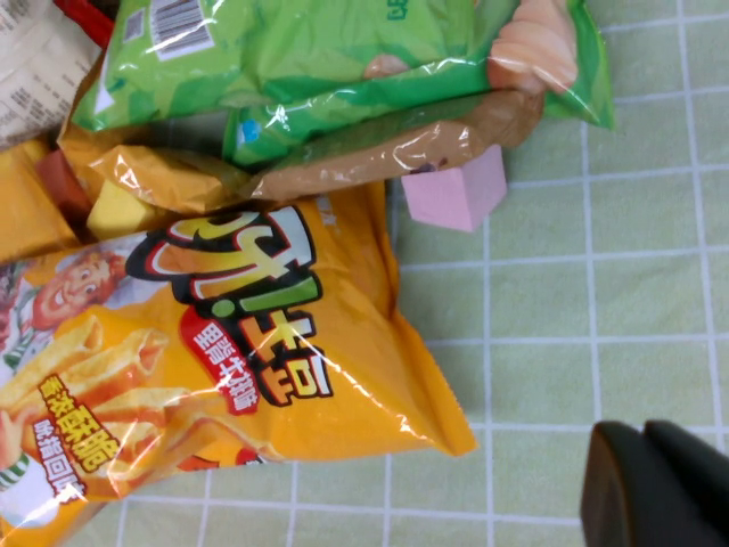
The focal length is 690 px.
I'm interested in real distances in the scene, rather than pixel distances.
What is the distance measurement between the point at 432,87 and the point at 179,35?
0.118 m

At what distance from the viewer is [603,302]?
325mm

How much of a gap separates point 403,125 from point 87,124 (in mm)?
156

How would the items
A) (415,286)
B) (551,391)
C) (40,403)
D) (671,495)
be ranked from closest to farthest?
(671,495) < (40,403) < (551,391) < (415,286)

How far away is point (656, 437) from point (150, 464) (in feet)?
0.762

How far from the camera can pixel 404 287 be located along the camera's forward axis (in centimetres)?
35.4

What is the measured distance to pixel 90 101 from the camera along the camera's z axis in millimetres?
339

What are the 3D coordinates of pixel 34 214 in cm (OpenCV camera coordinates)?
(-17.3, -3.9, 36.7)

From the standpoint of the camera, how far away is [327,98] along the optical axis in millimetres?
341

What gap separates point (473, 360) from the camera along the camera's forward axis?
335mm

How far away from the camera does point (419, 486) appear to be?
0.327m

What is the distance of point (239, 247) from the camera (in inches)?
12.08

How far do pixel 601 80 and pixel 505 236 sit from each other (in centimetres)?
8.4

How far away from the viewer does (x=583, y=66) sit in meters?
0.316

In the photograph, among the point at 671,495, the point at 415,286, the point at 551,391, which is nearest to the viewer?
the point at 671,495

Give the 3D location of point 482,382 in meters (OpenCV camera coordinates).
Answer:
(0.057, 0.045, 0.331)

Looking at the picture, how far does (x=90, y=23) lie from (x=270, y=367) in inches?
9.78

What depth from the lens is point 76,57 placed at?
15.59 inches

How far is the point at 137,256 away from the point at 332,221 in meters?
0.090

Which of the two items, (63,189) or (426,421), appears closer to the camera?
(426,421)

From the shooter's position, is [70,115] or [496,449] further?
[70,115]

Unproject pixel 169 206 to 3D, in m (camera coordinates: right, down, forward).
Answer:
(-0.098, -0.042, 0.350)

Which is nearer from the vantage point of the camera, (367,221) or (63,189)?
(367,221)
